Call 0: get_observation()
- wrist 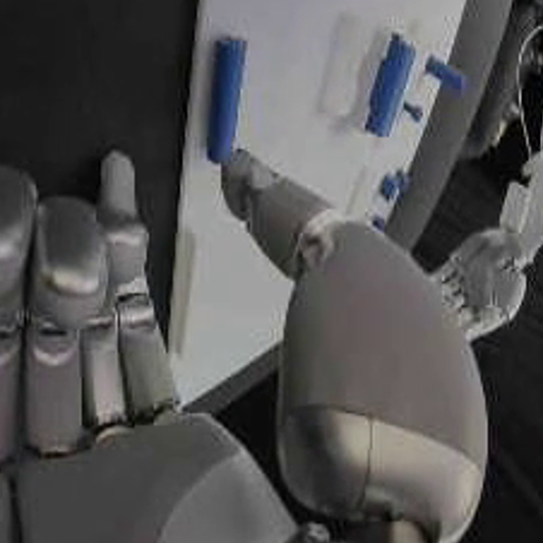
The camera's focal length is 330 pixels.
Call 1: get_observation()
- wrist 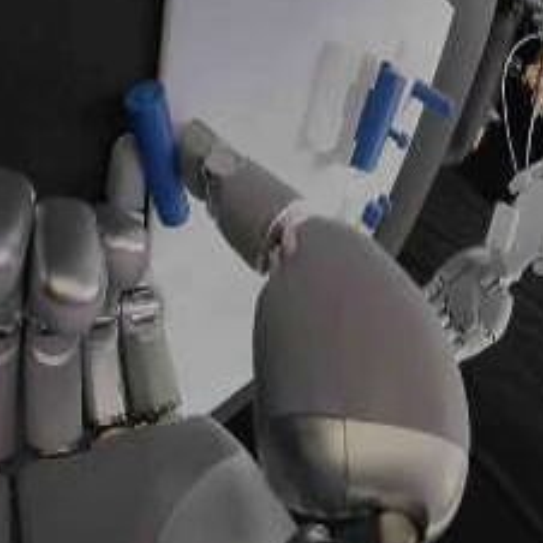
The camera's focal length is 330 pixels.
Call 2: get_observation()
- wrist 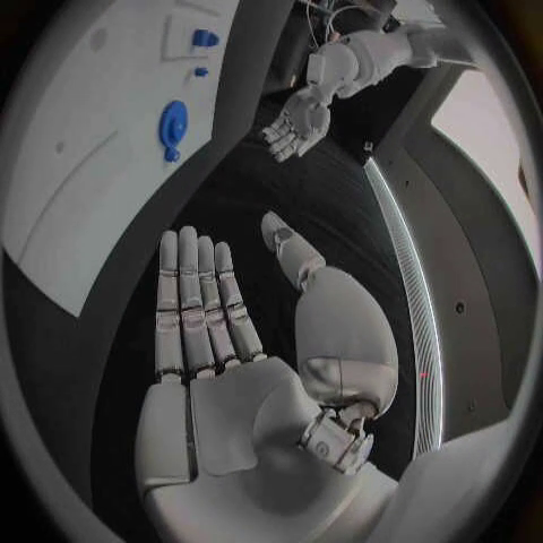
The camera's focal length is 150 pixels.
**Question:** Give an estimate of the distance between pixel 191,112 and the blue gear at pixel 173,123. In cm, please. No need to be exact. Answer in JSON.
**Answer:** {"estimate_cm": 7}

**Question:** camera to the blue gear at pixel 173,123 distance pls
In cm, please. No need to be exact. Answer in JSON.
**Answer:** {"estimate_cm": 15}

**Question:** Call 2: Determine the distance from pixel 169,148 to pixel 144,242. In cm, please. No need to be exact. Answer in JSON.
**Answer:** {"estimate_cm": 14}

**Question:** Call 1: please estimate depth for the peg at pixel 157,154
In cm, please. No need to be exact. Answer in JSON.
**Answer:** {"estimate_cm": 11}

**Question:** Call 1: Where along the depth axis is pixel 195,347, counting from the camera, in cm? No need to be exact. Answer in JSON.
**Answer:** {"estimate_cm": 24}

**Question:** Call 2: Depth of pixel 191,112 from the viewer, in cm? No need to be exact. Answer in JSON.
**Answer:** {"estimate_cm": 20}

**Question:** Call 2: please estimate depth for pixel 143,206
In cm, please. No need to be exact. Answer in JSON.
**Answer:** {"estimate_cm": 19}

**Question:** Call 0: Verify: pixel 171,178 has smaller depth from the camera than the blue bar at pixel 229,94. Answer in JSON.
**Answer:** {"estimate": false}

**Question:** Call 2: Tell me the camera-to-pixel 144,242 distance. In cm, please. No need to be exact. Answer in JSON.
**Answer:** {"estimate_cm": 22}

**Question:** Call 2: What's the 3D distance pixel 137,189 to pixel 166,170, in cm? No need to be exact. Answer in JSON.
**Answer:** {"estimate_cm": 7}

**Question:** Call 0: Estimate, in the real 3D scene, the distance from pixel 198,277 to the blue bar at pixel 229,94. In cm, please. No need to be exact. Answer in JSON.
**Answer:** {"estimate_cm": 12}

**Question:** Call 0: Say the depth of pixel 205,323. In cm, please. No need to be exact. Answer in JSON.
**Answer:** {"estimate_cm": 27}

